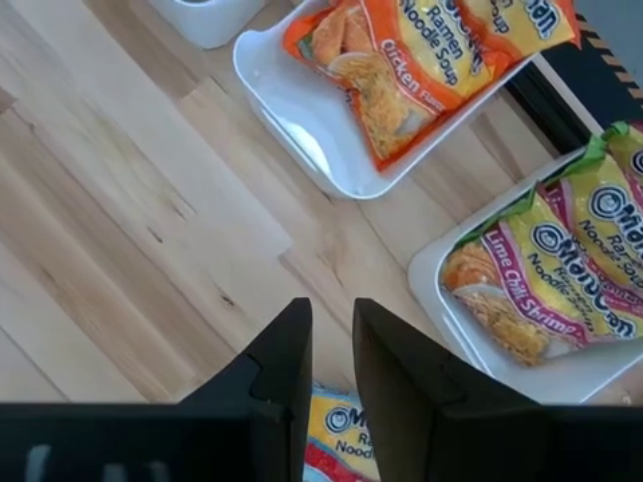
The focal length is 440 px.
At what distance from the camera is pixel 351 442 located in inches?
13.06

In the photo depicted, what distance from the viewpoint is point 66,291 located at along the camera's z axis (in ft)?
1.09

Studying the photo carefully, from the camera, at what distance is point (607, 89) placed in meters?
1.31

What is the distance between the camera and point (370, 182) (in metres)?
0.36

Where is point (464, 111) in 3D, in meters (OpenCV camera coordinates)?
(0.099, -0.090, 0.309)

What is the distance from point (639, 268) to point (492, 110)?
172mm

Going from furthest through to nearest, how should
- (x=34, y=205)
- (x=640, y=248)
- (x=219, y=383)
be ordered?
(x=34, y=205) > (x=640, y=248) > (x=219, y=383)

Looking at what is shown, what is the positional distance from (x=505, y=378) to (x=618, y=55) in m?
1.41

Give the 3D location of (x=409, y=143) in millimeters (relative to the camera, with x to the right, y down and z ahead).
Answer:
(68, -77, 348)

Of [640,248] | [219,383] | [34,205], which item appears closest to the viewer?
[219,383]

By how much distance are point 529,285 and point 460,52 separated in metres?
0.17

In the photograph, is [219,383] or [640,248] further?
[640,248]

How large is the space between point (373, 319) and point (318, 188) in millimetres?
282

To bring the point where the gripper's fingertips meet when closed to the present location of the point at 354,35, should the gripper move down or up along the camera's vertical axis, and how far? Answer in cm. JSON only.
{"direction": "up", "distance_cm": 16.1}

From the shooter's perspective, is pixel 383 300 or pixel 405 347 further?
pixel 383 300

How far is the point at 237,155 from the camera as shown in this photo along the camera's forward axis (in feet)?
1.17

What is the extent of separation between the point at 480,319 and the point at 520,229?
85 millimetres

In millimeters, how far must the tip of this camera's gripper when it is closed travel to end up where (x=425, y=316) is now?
283

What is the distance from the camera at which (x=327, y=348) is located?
362 millimetres

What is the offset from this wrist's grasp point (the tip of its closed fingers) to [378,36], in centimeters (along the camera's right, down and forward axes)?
(3.4, -15.8, 18.7)

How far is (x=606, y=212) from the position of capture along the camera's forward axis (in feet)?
0.96

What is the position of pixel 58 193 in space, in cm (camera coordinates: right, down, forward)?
(-21.2, -3.8, 33.4)

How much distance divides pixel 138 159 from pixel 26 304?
146 mm

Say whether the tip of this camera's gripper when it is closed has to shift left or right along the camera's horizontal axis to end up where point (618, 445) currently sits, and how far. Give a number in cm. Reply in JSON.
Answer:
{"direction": "right", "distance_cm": 2.0}

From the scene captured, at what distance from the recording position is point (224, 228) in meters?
0.35

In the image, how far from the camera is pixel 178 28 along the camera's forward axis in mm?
347

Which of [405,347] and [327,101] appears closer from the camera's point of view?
[405,347]
